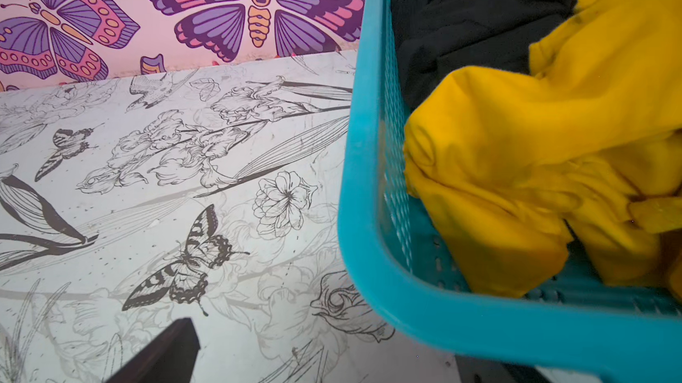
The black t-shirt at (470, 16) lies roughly 210 millimetres from the fingertips.
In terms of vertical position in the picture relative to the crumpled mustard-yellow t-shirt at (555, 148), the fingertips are further down.
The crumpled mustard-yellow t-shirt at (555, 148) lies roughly 117 millimetres from the fingertips.
